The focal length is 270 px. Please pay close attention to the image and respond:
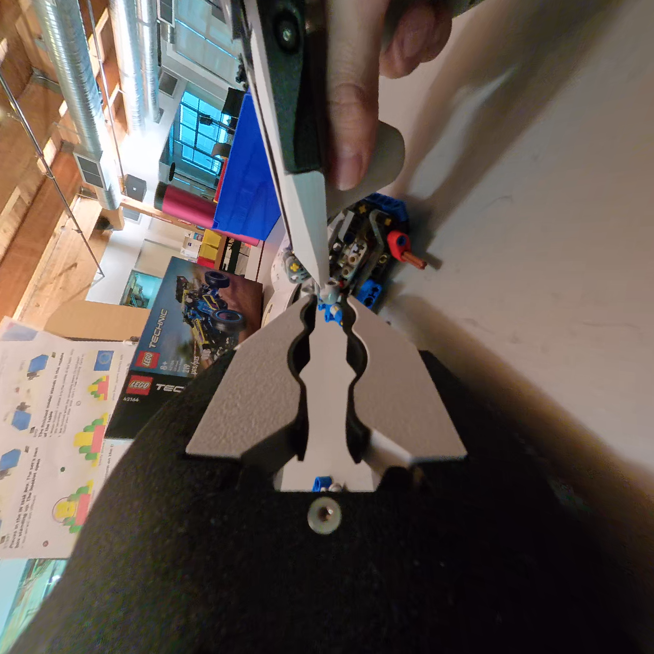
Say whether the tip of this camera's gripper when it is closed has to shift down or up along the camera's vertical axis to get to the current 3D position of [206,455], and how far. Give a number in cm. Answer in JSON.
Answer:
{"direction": "down", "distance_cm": 4.4}

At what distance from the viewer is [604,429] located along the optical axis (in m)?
0.069

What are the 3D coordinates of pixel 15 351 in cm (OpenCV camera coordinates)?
(-47.3, 3.8, 41.7)

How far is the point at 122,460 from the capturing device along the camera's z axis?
0.062 meters

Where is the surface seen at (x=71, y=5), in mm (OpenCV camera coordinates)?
(-2563, -3222, 2751)

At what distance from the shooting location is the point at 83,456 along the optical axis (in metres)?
0.379

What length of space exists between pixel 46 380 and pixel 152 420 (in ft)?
1.644

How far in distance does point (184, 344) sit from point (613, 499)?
36.7 centimetres

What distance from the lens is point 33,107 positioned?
3648 mm

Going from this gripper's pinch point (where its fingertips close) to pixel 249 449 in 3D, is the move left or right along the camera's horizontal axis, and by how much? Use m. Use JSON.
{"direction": "left", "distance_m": 0.018}

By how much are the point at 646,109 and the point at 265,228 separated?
0.514 m

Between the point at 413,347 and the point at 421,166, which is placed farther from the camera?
the point at 421,166

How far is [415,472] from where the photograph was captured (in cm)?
6.2

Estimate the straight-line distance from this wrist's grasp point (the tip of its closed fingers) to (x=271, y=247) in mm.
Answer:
382

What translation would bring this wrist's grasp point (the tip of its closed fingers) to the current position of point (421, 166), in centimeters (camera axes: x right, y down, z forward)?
(5.5, -8.0, 0.8)

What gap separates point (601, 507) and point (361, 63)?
14.6cm

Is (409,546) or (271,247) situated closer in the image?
(409,546)

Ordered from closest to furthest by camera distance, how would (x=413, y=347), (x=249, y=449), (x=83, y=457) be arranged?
1. (x=249, y=449)
2. (x=413, y=347)
3. (x=83, y=457)

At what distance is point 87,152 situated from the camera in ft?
13.655

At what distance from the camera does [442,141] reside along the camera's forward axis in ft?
0.488

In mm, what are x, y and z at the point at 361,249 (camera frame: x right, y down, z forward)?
(19, -42, 149)

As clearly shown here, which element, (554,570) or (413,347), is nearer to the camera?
(554,570)

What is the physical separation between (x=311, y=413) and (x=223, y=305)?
0.836 ft

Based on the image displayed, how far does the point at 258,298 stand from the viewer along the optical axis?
1.452ft

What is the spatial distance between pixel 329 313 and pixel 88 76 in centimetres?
529.0

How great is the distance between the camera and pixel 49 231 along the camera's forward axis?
14.635 feet

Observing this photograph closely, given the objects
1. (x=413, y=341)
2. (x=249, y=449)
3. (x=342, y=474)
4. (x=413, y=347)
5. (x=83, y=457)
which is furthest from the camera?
(x=83, y=457)
